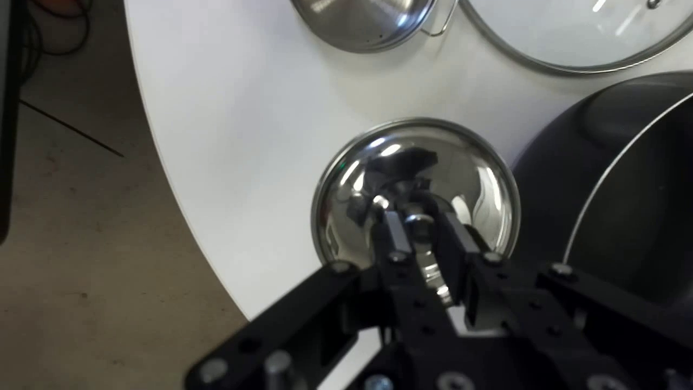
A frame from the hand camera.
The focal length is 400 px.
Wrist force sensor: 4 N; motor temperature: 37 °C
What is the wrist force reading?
4 N
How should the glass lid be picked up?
Grip it by its knob and lift it gently so the glass doesn't get knocked.
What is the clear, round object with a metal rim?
A glass lid
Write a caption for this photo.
A black robot gripper reaches over cookware on a white table.
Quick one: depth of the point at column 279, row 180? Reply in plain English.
Around 30.8 centimetres.
